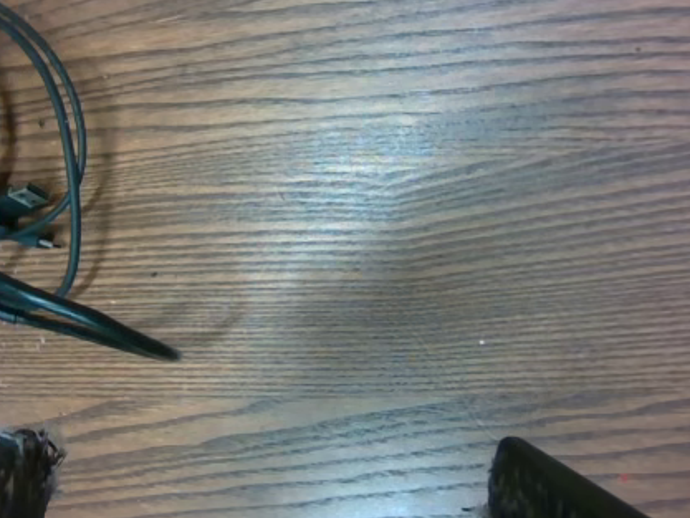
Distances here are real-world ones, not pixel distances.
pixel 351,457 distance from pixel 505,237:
11.0 cm.
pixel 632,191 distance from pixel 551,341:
6.2 cm.
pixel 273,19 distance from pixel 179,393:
16.4 cm.
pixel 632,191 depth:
20.8 cm.
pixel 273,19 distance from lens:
21.4 cm.
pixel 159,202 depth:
22.6 cm.
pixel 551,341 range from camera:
21.6 cm.
